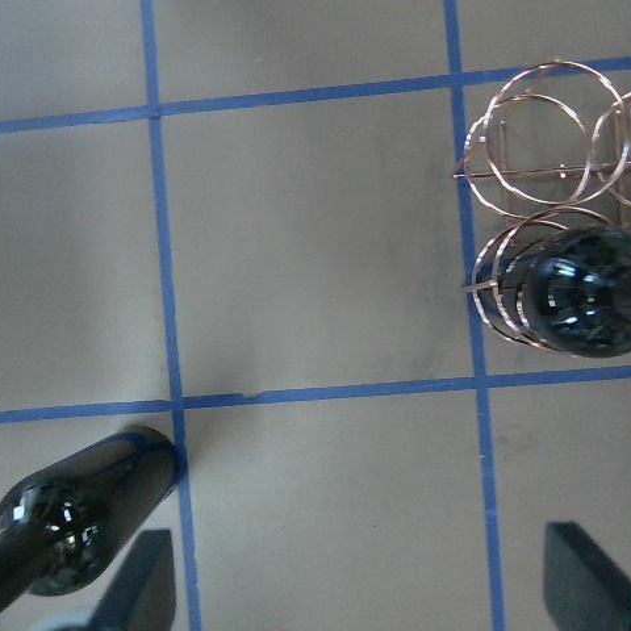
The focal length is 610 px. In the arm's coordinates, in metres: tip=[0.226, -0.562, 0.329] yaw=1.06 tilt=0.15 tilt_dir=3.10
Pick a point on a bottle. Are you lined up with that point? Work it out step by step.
Bottle: pixel (65, 519)
Going straight down, the gripper lands at: (354, 404)
Error right in the image ≈ -0.160 m
Error up in the image ≈ -0.044 m
Image right, in the arm's axes = (cos(yaw), sin(yaw)) = (cos(1.06), sin(1.06)) = (0.489, 0.872)
Image up, in the arm's axes = (-sin(yaw), cos(yaw)) = (-0.872, 0.489)
Move = error right · image right + error up · image up = -0.160 · (0.489, 0.872) + (-0.044) · (-0.872, 0.489) = (-0.040, -0.161) m
New position = tip + move = (0.226, -0.562) + (-0.040, -0.161) = (0.186, -0.723) m
Length of the move = √((-0.040)² + (-0.161)²) = 0.166 m
Lined up (within 0.02 m)? 0.166 ≥ 0.02, so no
